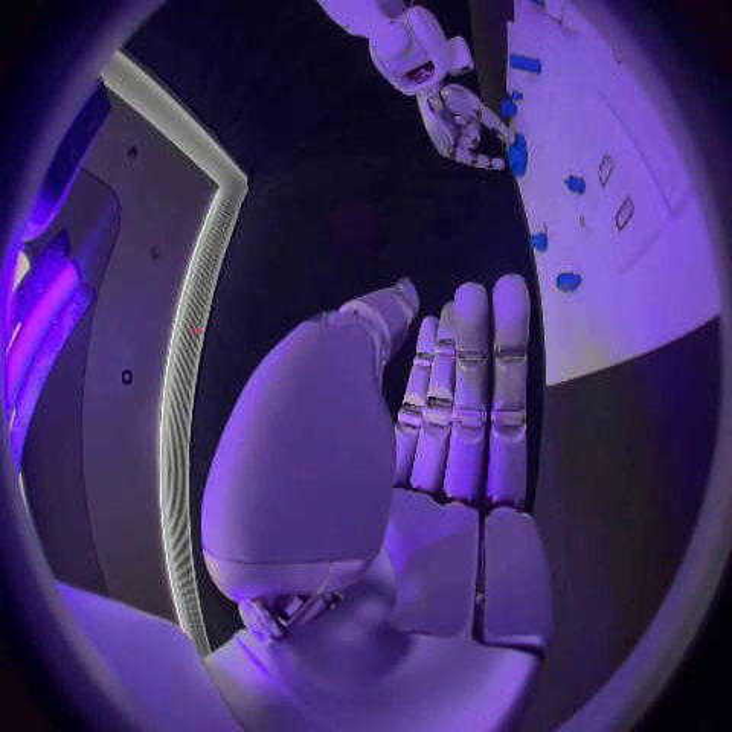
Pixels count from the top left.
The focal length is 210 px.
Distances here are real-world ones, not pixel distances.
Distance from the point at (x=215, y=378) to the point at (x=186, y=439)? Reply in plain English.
Roughly 15.7 inches in a straight line.

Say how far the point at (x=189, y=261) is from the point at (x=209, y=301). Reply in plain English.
9.3 inches or so.

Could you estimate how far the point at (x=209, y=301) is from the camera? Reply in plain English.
It's roughly 40.2 inches from the lens.

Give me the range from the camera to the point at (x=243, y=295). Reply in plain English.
Maybe 35.5 inches.

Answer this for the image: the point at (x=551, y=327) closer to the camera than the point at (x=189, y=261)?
yes

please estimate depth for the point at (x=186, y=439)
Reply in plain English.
It's roughly 35.6 inches from the lens.

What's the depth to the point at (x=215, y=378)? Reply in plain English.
The point at (x=215, y=378) sits about 35.7 inches away.

